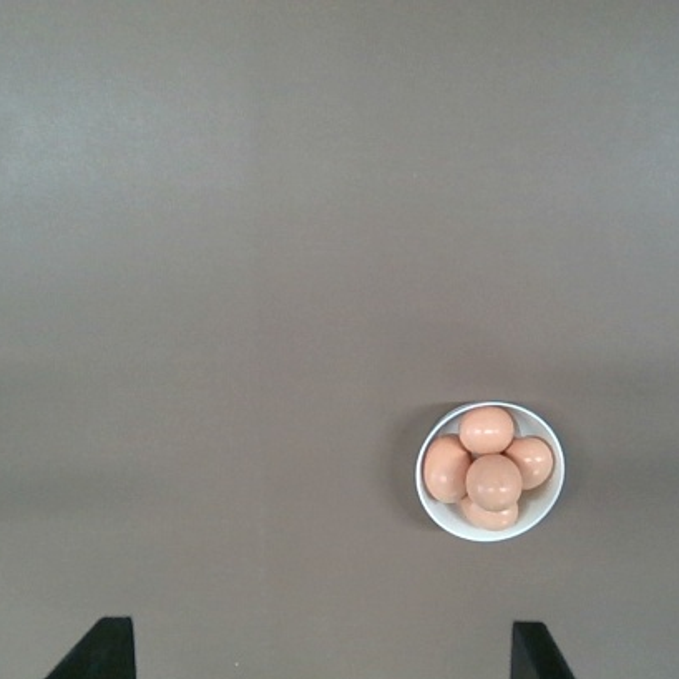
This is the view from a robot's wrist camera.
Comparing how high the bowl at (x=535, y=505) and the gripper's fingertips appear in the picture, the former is higher.
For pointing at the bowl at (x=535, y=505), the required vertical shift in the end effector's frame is down.
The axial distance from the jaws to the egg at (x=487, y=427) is 33.5 centimeters.
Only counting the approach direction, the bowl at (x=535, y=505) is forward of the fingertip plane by 35.5 centimeters.
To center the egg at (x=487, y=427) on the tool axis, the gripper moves 10.4 centimeters to the right and 0.0 centimeters up.
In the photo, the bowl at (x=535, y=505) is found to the right of the gripper.
